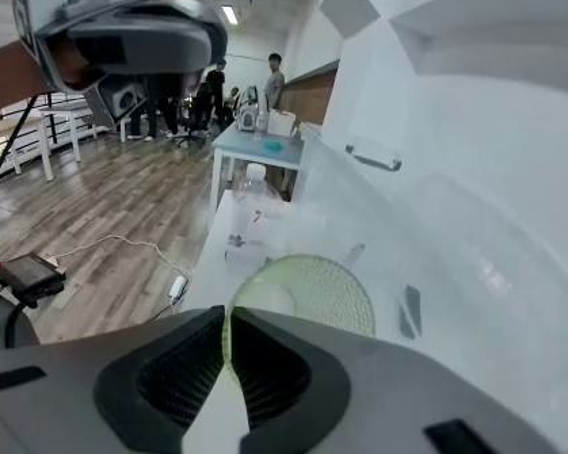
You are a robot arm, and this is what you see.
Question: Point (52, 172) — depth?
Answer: Roughly 1.52 metres

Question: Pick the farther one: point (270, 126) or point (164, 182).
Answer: Point (164, 182)

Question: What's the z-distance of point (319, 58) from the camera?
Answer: Roughly 1.46 metres

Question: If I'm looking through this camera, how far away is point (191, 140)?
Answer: Roughly 3.49 metres

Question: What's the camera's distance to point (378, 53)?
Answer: Roughly 0.59 metres

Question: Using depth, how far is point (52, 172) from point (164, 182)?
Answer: Roughly 1.67 metres

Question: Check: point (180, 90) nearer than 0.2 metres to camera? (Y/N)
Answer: Y

